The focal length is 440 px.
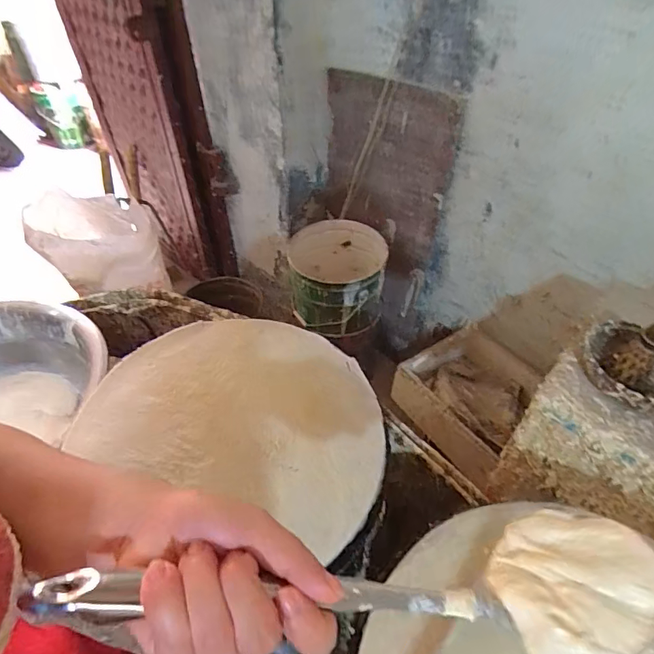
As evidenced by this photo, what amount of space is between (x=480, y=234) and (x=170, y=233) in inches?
50.99

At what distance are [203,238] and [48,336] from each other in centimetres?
105.3

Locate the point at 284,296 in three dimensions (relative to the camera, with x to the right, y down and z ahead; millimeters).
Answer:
(-176, -125, 1845)

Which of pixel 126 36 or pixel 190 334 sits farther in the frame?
pixel 126 36

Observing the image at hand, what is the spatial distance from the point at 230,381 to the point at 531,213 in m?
0.967

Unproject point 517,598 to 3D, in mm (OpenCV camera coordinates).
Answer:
(115, 164, 269)

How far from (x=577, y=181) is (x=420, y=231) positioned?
0.489 m

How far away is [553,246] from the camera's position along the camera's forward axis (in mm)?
1217

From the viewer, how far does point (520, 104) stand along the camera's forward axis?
3.457 feet

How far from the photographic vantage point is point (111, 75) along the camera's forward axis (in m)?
1.646

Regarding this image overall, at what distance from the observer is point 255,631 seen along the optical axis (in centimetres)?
19.1

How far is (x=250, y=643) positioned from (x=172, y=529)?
0.065 m

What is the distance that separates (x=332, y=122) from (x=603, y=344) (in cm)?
115.7

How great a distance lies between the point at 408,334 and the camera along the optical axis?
1.737 meters

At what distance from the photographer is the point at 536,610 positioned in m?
0.259

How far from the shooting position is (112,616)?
0.192 m

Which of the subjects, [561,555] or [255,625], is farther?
[561,555]

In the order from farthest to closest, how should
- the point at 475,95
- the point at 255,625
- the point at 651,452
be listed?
the point at 475,95 → the point at 651,452 → the point at 255,625

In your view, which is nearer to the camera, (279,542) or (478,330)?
(279,542)

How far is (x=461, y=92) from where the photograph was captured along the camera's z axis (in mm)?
1135

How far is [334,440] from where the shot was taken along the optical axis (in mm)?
532

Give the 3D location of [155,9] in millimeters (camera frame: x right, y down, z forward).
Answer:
(-468, -865, 1213)

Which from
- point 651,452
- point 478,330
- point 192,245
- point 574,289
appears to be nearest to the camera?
point 651,452
